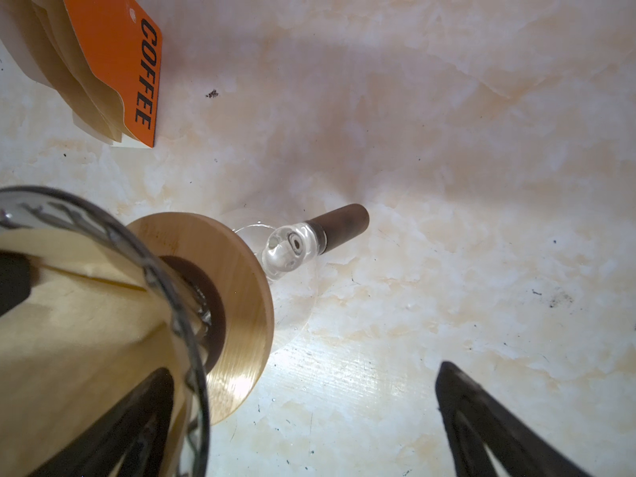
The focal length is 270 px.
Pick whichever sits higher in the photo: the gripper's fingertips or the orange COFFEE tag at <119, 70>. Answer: The orange COFFEE tag at <119, 70>
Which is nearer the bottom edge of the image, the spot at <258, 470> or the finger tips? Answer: The spot at <258, 470>
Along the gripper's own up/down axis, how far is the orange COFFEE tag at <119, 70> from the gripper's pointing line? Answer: Up: 96 millimetres
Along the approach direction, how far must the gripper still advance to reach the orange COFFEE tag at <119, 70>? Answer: 184 millimetres
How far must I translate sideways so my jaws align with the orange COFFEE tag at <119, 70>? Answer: Left: 145 millimetres
